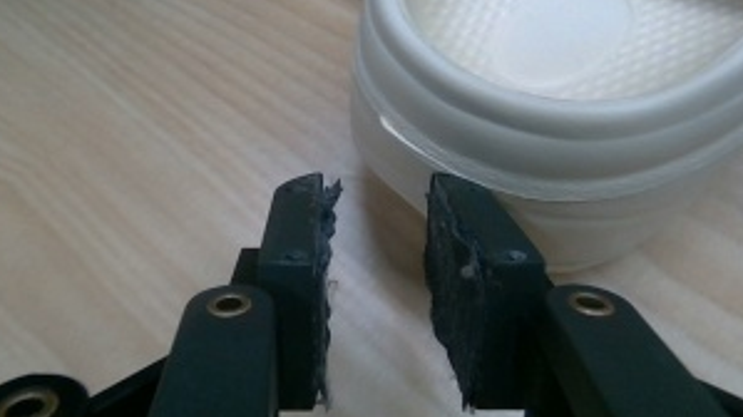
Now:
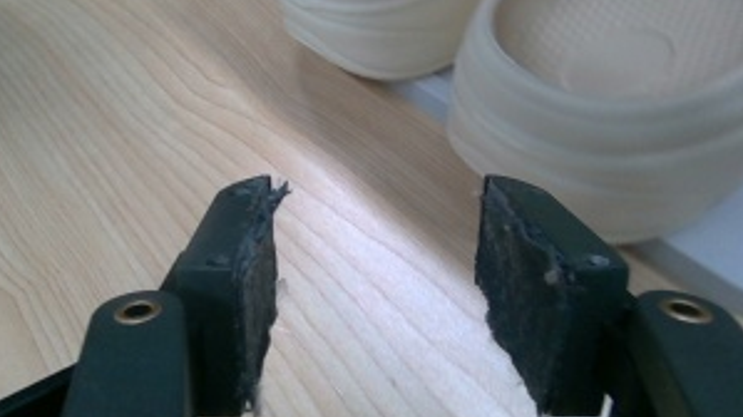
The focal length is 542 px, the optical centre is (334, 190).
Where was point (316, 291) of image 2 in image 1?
hidden
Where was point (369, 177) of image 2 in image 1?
hidden
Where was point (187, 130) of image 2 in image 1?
out of view
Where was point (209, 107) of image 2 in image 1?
out of view
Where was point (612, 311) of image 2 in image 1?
on the gripper
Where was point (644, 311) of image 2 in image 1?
on the gripper
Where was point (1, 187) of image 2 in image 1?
out of view
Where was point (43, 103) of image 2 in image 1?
out of view
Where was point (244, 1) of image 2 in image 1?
out of view
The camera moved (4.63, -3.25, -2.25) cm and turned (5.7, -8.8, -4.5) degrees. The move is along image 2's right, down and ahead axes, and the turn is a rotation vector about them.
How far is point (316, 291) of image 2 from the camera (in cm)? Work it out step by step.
Same point in image 1: hidden, so can't triangulate
Depth by eye ~ 18.4 cm
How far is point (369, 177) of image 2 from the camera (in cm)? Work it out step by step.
Same point in image 1: hidden, so can't triangulate
Depth by eye ~ 20.8 cm
